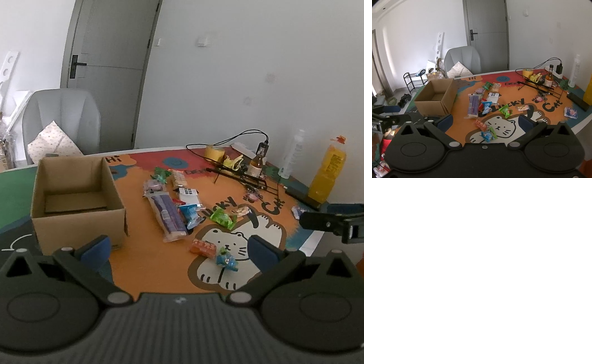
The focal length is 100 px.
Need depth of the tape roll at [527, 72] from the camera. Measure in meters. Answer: 0.664 metres
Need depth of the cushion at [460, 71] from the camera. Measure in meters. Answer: 1.259 metres
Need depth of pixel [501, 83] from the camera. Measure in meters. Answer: 0.653 metres
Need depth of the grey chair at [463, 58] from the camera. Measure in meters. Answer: 1.293 metres
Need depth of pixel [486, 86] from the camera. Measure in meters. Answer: 0.586 metres
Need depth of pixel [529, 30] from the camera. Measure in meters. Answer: 1.119 metres
